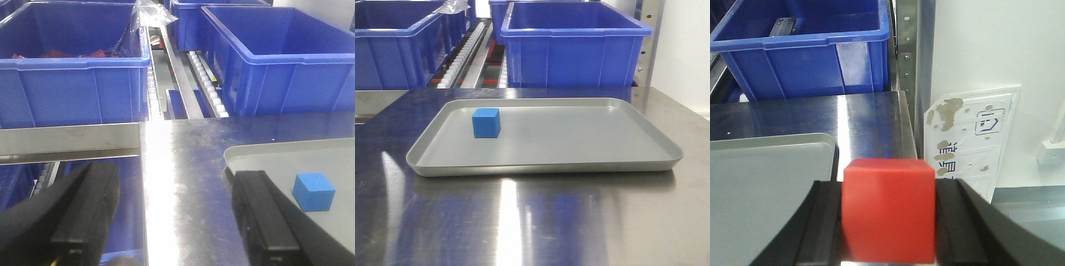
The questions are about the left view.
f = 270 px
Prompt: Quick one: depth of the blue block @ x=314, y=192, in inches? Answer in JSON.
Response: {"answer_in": 13.6}

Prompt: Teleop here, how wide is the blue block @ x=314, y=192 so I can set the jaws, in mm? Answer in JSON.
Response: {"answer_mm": 53}

